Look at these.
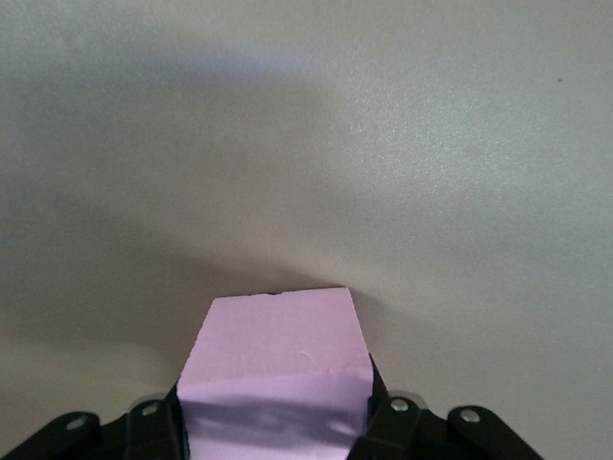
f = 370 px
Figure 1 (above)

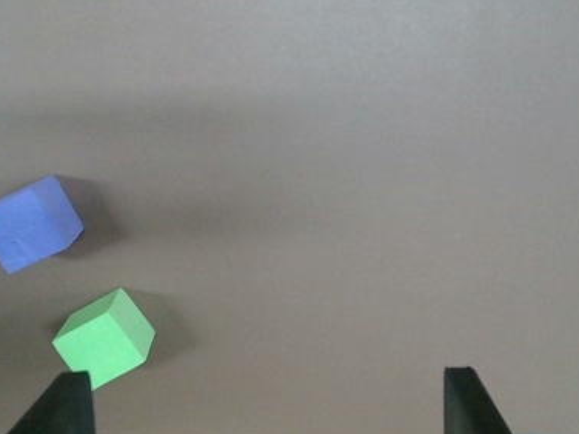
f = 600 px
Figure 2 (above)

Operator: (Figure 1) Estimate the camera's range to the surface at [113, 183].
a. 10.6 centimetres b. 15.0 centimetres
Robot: b.
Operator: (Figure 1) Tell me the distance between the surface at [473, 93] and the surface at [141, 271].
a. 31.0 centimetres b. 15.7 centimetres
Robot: b.
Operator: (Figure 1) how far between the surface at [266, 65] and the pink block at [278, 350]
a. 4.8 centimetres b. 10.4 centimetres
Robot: b.
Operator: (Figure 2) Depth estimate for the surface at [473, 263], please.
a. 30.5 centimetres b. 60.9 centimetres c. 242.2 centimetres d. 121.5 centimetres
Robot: b.
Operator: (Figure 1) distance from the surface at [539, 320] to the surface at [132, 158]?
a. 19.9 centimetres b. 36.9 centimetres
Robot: a.
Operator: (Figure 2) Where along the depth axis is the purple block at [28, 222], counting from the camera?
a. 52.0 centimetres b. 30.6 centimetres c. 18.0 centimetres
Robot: a.
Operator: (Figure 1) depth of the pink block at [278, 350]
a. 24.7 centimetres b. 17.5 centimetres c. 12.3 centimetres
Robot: c.
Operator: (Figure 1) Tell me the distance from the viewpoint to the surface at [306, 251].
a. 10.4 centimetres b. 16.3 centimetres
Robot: b.
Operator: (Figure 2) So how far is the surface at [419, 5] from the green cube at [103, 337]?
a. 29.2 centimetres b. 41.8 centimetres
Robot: b.
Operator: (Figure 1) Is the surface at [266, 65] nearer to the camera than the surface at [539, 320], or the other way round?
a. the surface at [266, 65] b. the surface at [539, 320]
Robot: a.
